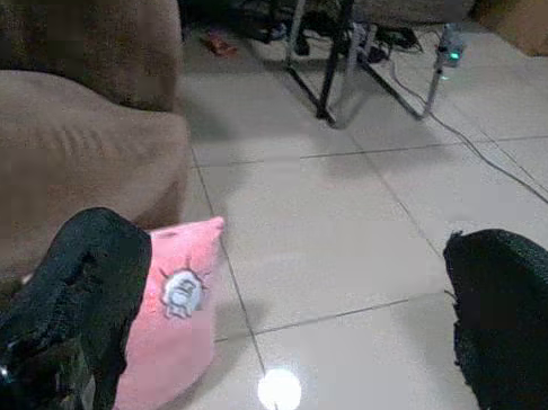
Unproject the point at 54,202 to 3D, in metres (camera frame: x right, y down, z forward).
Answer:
(-0.298, -0.004, 0.615)

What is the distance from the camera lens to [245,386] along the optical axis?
2.800ft

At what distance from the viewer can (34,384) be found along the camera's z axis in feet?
0.270

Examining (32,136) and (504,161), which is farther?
(504,161)

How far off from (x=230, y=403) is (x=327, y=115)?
101.2 cm

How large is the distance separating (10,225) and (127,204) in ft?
0.512

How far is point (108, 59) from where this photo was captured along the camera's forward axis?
79.1cm

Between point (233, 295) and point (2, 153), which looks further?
point (233, 295)

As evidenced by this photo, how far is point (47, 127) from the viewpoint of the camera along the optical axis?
717mm

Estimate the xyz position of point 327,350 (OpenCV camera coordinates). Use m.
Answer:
(0.107, 0.294, 0.931)

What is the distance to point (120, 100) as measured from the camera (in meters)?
0.834

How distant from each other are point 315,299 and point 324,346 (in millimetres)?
113

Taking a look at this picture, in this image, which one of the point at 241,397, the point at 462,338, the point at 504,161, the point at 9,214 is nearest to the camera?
the point at 462,338

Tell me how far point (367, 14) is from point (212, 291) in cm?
95.5

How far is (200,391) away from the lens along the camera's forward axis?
32.72 inches

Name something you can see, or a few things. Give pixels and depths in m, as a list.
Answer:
- pink pillow [165, 322]: 0.632 m

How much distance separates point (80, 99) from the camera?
0.818 m

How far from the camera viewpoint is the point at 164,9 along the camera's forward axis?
752 millimetres
